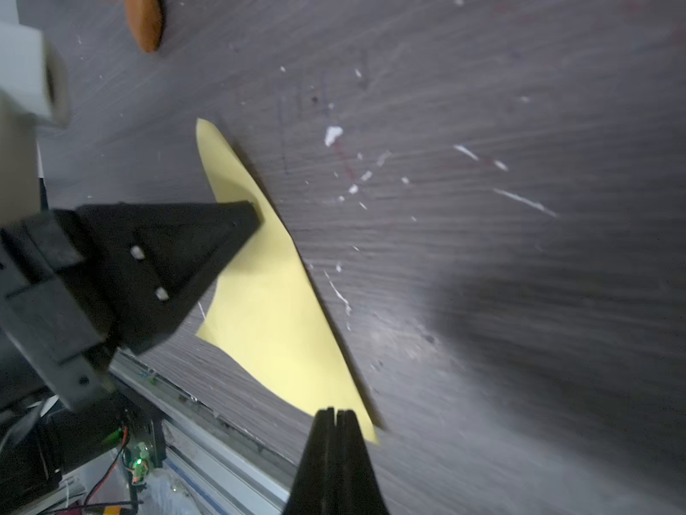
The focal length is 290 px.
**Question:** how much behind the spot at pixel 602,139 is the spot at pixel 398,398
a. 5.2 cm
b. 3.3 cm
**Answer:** a

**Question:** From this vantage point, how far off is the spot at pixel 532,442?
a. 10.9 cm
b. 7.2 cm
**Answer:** a

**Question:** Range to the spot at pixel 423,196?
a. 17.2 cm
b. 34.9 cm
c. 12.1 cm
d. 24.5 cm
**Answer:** c

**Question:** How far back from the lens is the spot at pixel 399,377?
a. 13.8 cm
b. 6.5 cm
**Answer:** a

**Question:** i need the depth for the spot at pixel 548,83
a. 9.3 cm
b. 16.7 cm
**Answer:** a

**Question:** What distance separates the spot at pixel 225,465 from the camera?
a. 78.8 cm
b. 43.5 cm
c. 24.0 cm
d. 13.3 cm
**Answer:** c

